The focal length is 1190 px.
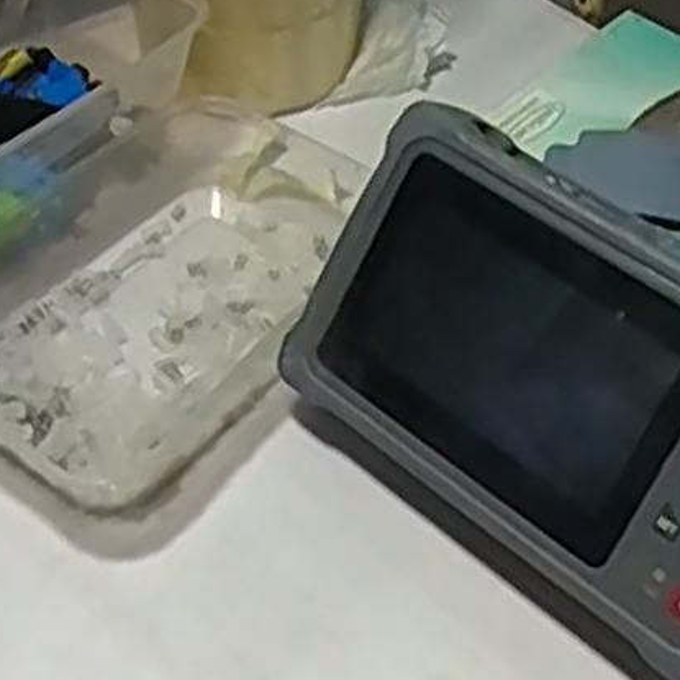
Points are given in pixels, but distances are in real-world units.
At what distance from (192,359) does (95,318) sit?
0.043m

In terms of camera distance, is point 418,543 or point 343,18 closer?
point 418,543

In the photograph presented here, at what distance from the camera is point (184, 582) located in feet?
1.258

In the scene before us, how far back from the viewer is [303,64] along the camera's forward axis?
1.733 feet

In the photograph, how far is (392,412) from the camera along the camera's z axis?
391 mm

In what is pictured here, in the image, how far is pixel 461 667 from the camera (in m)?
0.374

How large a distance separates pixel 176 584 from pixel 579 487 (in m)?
0.127

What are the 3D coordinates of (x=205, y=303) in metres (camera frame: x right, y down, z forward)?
(-0.051, -0.014, 0.452)

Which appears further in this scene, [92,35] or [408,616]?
[92,35]

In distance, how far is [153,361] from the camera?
0.441 metres

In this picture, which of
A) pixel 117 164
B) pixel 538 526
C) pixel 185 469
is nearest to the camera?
pixel 538 526

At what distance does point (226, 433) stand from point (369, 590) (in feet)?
0.246

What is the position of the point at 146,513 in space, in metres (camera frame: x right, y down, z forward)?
(-0.063, 0.055, 0.401)

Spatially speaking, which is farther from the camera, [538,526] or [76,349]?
[76,349]

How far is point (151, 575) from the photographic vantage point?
0.383 metres

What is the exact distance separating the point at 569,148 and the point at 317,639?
18.2cm

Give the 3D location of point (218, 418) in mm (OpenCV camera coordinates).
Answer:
(-42, 26, 420)

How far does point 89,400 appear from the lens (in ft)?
1.379

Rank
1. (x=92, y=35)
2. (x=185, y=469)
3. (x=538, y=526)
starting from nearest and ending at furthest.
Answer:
(x=538, y=526) → (x=185, y=469) → (x=92, y=35)

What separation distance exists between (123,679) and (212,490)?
0.072m

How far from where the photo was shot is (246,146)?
51.5 centimetres

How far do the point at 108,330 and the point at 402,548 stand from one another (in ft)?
0.448

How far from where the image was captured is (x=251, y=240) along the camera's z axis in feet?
1.601
